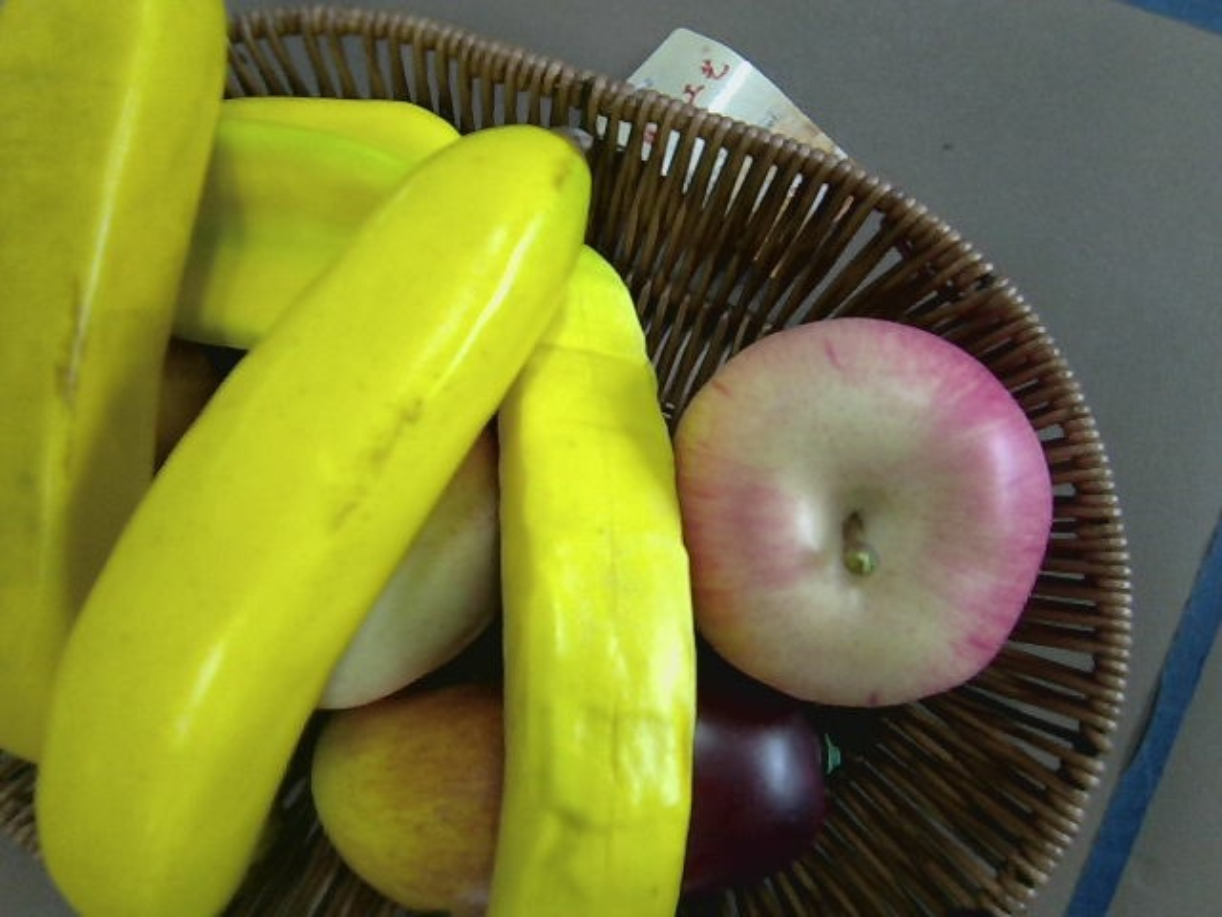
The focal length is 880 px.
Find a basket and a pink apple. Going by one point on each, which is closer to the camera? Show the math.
Basket: pixel (739, 234), depth: about 22.7 cm
Pink apple: pixel (867, 488), depth: about 17.0 cm
Comparison: 17.0 < 22.7
Closer: pink apple
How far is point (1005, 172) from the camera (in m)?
0.246
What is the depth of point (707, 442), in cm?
17.8
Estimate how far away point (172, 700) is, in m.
0.138
